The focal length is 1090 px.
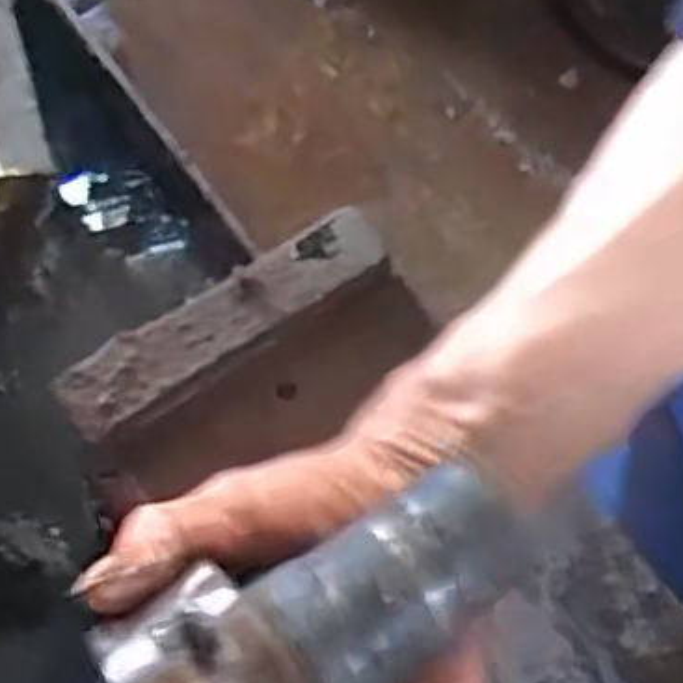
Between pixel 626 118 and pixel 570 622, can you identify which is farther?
pixel 570 622

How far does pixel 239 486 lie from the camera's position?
32.5cm

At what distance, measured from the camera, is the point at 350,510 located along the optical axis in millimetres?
327

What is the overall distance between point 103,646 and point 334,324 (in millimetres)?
237

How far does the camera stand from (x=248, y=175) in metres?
1.299

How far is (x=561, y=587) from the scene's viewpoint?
0.467 metres

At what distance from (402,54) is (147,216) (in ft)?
2.435

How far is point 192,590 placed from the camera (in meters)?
0.286

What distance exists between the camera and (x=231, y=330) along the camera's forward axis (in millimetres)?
470

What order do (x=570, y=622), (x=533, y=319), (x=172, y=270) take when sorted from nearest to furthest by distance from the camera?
(x=533, y=319)
(x=570, y=622)
(x=172, y=270)

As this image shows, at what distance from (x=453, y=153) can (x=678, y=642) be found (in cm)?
97.4

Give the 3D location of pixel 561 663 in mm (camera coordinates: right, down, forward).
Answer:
(86, 128, 457)

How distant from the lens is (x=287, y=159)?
4.369ft

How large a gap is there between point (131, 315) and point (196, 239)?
0.230 ft

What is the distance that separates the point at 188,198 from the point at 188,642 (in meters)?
0.523

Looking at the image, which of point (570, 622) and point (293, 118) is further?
point (293, 118)

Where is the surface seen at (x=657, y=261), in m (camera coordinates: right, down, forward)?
(0.094, -0.025, 0.337)

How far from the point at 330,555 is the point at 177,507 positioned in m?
0.046

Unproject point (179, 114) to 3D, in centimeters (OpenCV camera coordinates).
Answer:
(-20.0, -28.0, 130.7)

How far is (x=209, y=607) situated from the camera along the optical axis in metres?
0.286

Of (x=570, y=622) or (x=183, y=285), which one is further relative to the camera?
(x=183, y=285)

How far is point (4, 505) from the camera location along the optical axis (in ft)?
2.236

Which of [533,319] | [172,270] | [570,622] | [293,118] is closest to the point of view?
[533,319]
